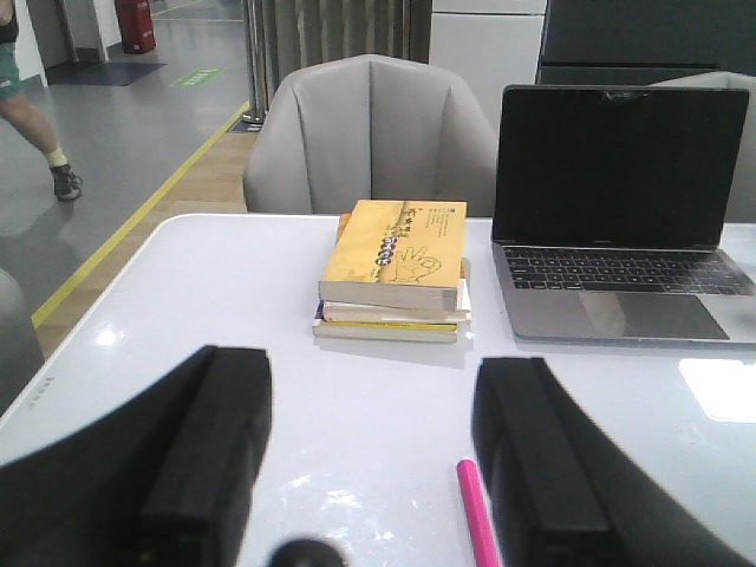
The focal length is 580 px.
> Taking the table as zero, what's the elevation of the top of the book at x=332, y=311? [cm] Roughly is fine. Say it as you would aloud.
Three centimetres
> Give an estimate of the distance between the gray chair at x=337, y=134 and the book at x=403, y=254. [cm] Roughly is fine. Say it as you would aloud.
Fifty-two centimetres
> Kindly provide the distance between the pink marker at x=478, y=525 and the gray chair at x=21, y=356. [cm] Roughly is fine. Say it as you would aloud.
Sixty centimetres
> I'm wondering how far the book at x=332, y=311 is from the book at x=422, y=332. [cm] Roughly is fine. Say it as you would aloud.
Ten centimetres
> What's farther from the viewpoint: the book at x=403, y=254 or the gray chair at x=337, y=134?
The gray chair
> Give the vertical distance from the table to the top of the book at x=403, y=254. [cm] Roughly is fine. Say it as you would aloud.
Seven centimetres
